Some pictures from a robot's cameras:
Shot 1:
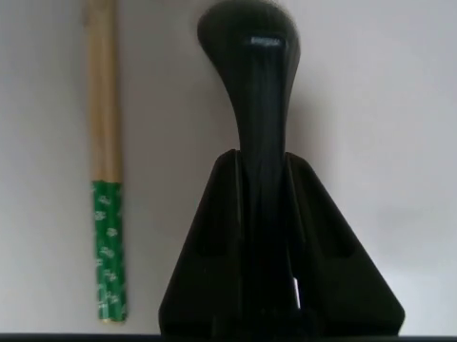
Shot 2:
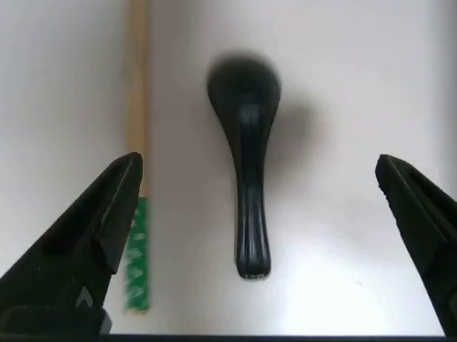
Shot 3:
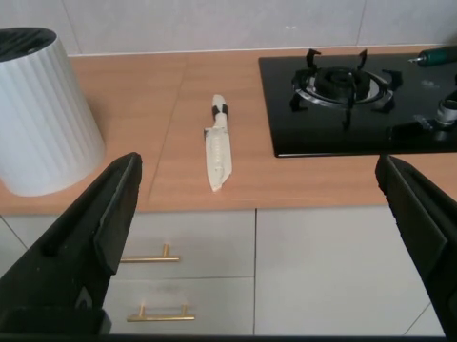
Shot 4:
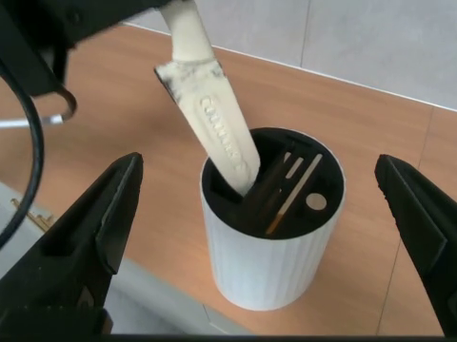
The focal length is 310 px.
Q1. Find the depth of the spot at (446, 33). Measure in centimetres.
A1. 52.1 centimetres.

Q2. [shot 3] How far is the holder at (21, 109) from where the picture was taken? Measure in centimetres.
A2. 40.6 centimetres.

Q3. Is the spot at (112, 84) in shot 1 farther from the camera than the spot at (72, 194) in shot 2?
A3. No.

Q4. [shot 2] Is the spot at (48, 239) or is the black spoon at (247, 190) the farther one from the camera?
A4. The black spoon at (247, 190).

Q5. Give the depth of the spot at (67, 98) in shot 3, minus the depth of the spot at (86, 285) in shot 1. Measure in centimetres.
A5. 24.2 centimetres.

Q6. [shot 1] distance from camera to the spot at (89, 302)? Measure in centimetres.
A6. 21.3 centimetres.

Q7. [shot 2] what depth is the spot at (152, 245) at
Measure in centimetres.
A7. 23.0 centimetres.

